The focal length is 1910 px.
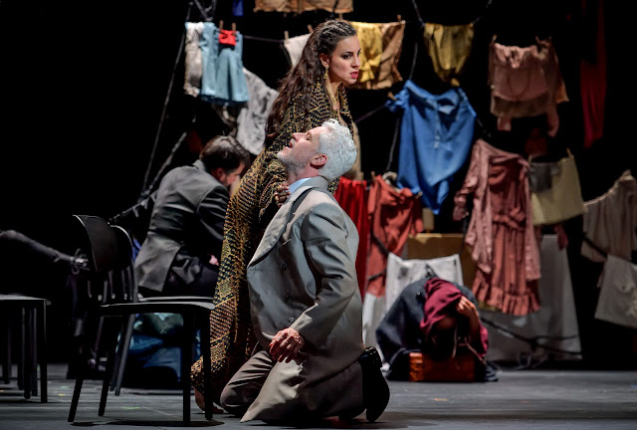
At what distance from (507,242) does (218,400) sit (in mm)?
7524

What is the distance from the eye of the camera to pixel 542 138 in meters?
14.3

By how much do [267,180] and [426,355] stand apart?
15.9 feet

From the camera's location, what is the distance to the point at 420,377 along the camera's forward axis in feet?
36.9

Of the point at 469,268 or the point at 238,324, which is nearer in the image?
the point at 238,324

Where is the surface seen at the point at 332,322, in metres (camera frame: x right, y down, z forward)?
(0.04, 0.32, 5.66)

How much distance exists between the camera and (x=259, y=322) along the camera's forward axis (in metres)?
5.92

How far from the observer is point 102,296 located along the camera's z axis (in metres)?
11.1

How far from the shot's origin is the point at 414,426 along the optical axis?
5914mm

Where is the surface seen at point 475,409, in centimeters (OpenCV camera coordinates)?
(61, 76, 745)

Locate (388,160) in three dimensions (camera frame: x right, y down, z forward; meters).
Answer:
(0.53, -0.41, 14.48)

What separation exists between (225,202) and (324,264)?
12.8 feet

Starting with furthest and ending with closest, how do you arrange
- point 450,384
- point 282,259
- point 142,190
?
point 142,190
point 450,384
point 282,259

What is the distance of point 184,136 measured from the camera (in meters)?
13.0

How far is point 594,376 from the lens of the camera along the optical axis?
39.7 ft

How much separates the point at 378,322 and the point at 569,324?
149cm

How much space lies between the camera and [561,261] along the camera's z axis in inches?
567

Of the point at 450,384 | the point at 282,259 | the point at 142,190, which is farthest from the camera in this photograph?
the point at 142,190

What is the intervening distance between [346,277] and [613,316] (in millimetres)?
8697

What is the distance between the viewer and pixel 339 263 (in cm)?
573

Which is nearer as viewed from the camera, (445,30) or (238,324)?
(238,324)

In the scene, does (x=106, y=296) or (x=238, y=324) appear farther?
(x=106, y=296)

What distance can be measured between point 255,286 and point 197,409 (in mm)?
1341
